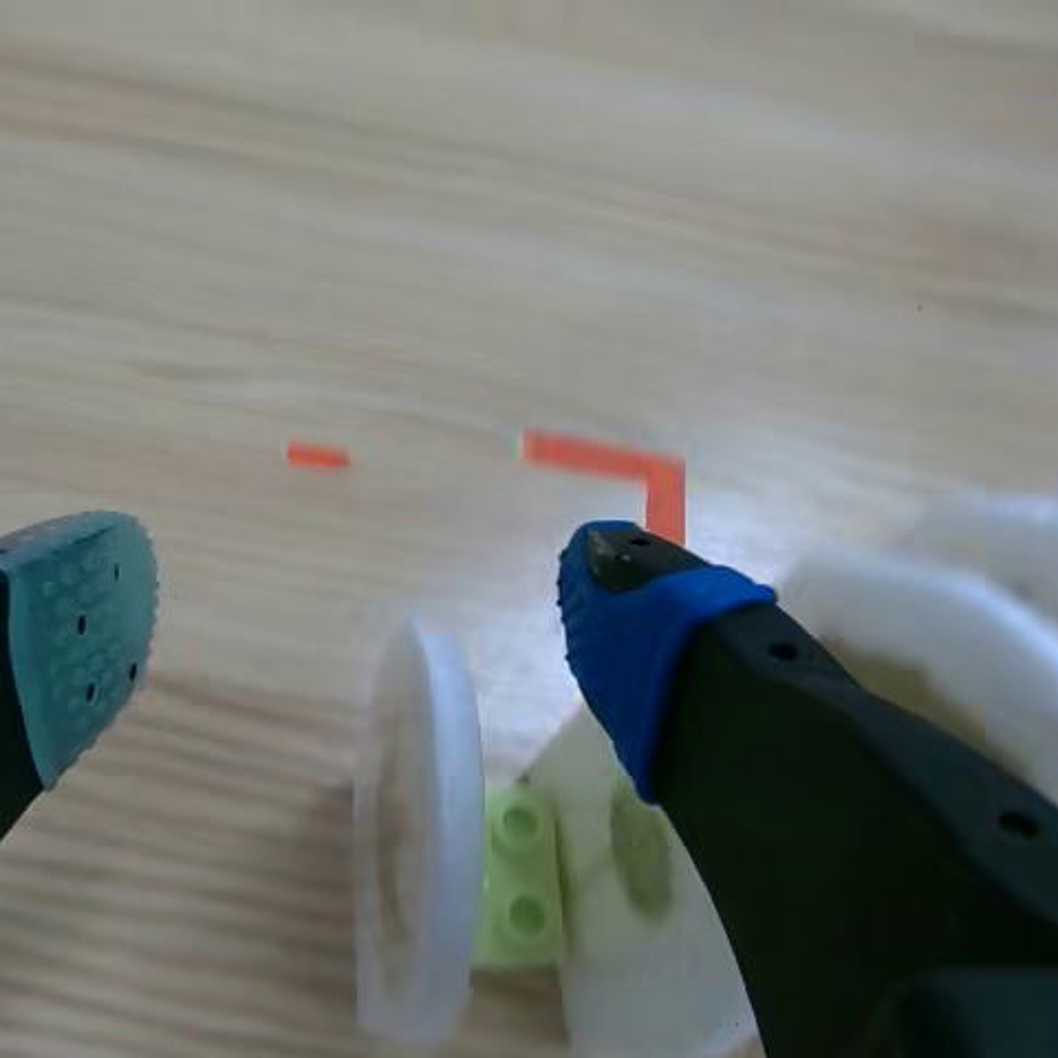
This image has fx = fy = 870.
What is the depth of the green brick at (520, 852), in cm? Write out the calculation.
Actual span ≈ 3.5 cm
Endpoints: (520, 783), (520, 968)
Span in the image = 968 - 783 = 185 px
Depth = focal length * actual span / span in the image = 870 * 3.5 / 185 = 16.5 cm
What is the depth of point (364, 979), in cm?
16.9
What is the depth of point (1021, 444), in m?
0.26
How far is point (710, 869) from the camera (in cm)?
10.2
